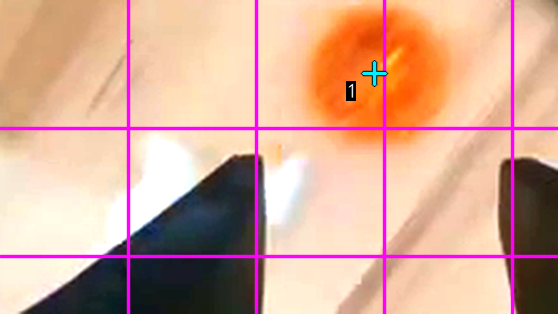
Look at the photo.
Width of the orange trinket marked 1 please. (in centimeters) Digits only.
2.4
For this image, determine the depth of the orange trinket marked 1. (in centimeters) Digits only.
13.6
